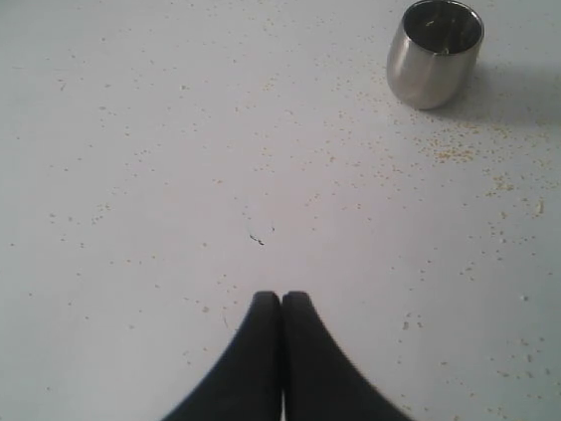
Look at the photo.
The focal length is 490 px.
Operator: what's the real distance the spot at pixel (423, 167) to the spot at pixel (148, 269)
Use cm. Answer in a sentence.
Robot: The vector from the spot at pixel (423, 167) to the spot at pixel (148, 269) has a length of 24.8cm.
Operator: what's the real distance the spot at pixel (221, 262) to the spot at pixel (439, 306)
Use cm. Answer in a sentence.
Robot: The vector from the spot at pixel (221, 262) to the spot at pixel (439, 306) has a length of 17.0cm.
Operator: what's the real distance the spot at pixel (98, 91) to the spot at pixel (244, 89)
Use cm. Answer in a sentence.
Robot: The vector from the spot at pixel (98, 91) to the spot at pixel (244, 89) has a length of 14.3cm.
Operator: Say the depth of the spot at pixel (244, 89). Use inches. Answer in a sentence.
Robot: The spot at pixel (244, 89) lies at roughly 18.7in from the camera.
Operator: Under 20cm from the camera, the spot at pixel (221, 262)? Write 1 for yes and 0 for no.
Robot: 0
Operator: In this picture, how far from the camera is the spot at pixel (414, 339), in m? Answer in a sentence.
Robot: Along the camera's viewing axis, the spot at pixel (414, 339) is 0.362m out.
